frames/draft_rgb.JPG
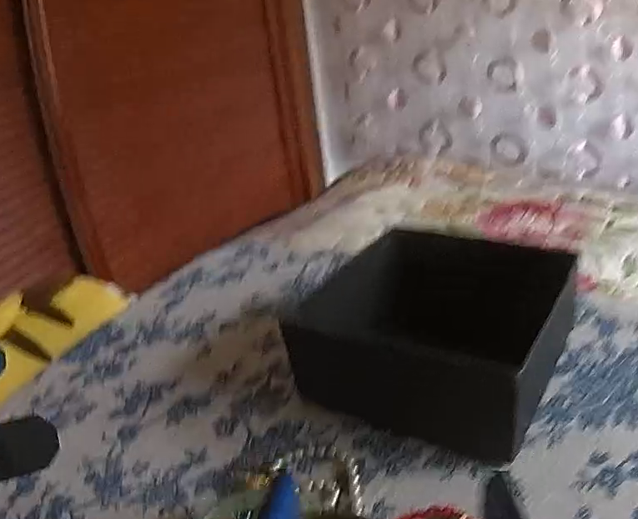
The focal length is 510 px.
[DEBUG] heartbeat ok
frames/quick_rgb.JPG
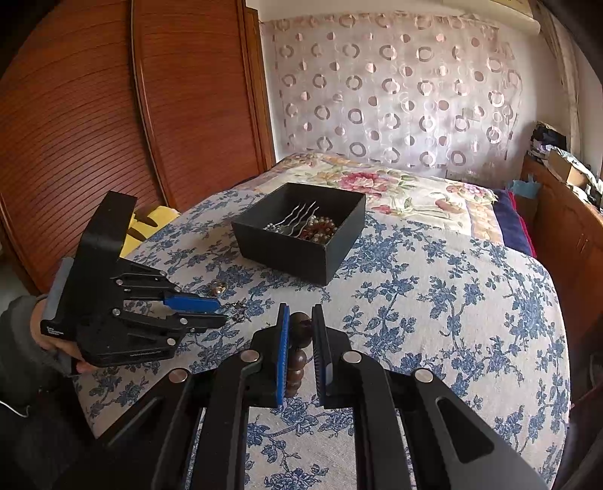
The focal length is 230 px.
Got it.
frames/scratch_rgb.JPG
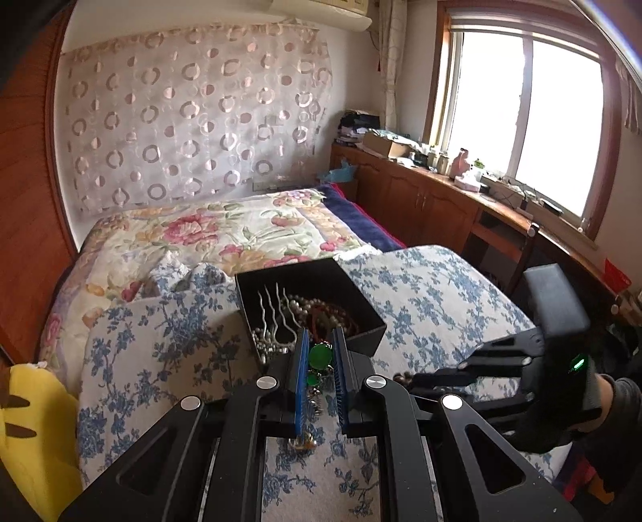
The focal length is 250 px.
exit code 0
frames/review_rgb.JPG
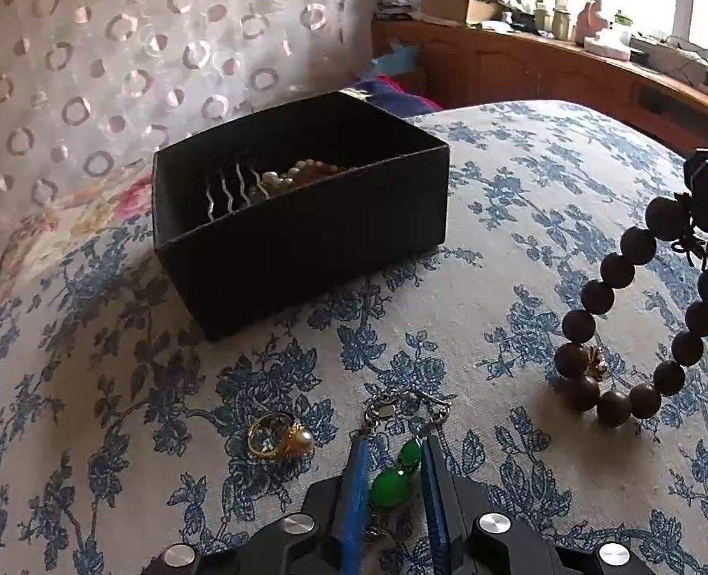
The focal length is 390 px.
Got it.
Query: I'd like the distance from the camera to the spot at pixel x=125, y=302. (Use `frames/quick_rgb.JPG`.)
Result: Approximately 25.6 centimeters
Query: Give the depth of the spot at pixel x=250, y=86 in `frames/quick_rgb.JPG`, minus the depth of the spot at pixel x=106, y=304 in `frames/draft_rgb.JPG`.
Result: 40.3 centimeters
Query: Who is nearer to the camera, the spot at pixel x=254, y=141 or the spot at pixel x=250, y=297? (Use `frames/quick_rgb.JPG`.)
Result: The spot at pixel x=250, y=297
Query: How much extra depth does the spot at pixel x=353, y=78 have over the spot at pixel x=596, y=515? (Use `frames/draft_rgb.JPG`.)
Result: Approximately 213.8 centimeters
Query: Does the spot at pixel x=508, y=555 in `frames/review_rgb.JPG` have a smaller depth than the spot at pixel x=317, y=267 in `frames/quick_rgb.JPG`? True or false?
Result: True
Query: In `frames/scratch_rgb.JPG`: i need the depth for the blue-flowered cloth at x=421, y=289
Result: Approximately 37.9 centimeters
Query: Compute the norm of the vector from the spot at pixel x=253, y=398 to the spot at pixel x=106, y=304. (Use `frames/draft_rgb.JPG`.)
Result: Approximately 47.5 centimeters
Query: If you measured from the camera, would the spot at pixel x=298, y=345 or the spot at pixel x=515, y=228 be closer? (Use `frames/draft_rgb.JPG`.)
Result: The spot at pixel x=298, y=345
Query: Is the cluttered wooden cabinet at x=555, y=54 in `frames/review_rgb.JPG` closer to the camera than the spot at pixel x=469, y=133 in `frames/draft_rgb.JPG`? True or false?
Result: True
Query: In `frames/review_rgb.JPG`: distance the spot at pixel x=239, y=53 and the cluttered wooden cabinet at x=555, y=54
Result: Approximately 145.9 centimeters
